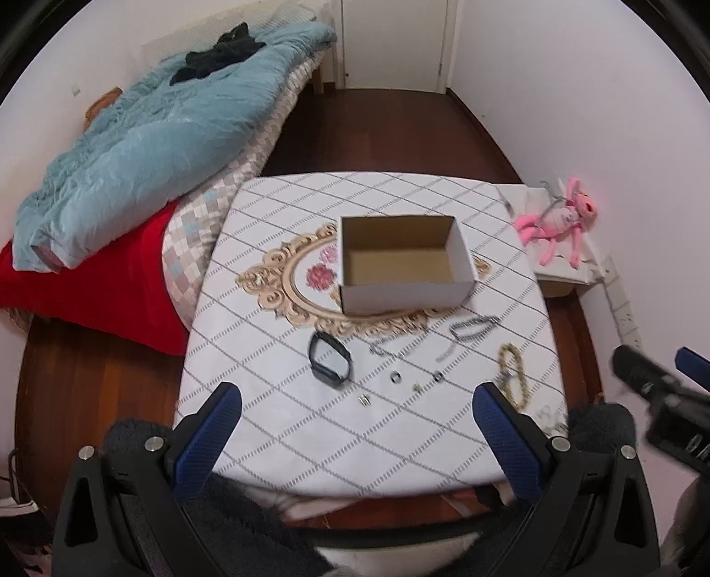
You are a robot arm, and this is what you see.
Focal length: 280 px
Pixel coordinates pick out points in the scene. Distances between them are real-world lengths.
- Determine the distance from the point at (410, 194) to the point at (249, 497). Tell me briefly.
- They're about 57 cm apart.
- Find the distance between the point at (377, 112) and the camera. Tell me briefly.
- 164 cm, roughly.
- What's the depth of the point at (249, 497) in this frame? Tell me briefly.
- Around 27 cm.
- Hey, which is nearer the camera, the point at (351, 287) or the point at (410, 194)? Tell me briefly.
- The point at (351, 287) is closer.
- Estimate how far from the lens the point at (148, 391) is. Tell me briefly.
- It's roughly 72 cm from the lens.
